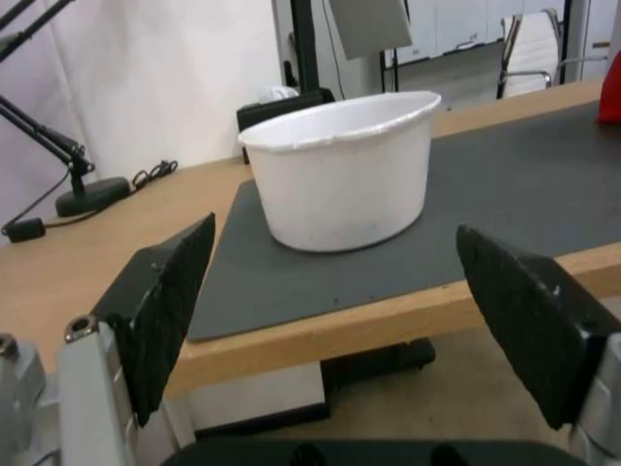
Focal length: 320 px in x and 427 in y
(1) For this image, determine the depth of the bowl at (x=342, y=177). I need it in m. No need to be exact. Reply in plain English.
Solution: In this image, the depth of the bowl at (x=342, y=177) is roughly 0.28 meters.
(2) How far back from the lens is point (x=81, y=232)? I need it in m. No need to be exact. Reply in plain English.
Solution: Point (x=81, y=232) is at a depth of 0.55 meters.
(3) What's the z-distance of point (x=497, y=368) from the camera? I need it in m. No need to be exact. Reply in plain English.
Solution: The camera sees point (x=497, y=368) at a depth of 1.24 meters.
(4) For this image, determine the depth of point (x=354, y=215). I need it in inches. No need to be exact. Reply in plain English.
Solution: Point (x=354, y=215) sits 12 inches from the camera.
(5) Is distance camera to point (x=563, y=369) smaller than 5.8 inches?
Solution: Yep
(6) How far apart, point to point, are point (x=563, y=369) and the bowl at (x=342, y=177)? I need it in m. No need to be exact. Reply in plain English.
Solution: From point (x=563, y=369) to the bowl at (x=342, y=177) it is 0.22 meters.
